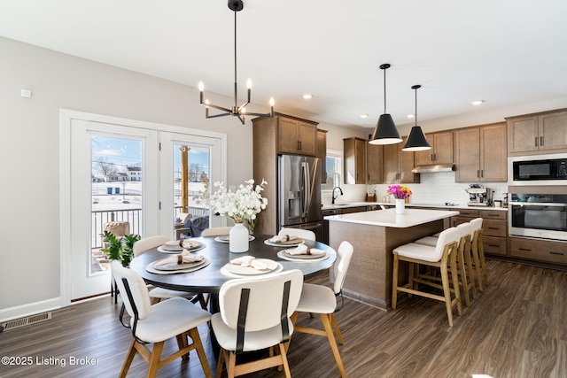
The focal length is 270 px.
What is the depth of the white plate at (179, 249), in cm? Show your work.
Opposite edges: (157, 250), (205, 247)
Physical span ≈ 39.6 cm
Apparent span = √((205 - 157)² + (250 - 247)²) = 48 px
Depth = focal length · physical span / apparent span = 270 · 39.6 / 48 = 222.8 cm
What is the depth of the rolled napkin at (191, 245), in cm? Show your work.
Opposite edges: (179, 244), (202, 244)
Physical span ≈ 19.4 cm
Apparent span = 202 - 179 = 23 px
Depth = focal length · physical span / apparent span = 270 · 19.4 / 23 = 227.7 cm
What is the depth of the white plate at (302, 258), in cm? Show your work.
Opposite edges: (277, 255), (327, 257)
Physical span ≈ 36.6 cm
Apparent span = √((327 - 277)² + (257 - 255)²) = 50 px
Depth = focal length · physical span / apparent span = 270 · 36.6 / 50 = 197.6 cm
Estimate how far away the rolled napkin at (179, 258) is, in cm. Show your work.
Opposite edges: (154, 264), (203, 257)
Physical span ≈ 33.1 cm
Apparent span = √((203 - 154)² + (264 - 257)²) = 49 px
Depth = focal length · physical span / apparent span = 270 · 33.1 / 49 = 182.4 cm
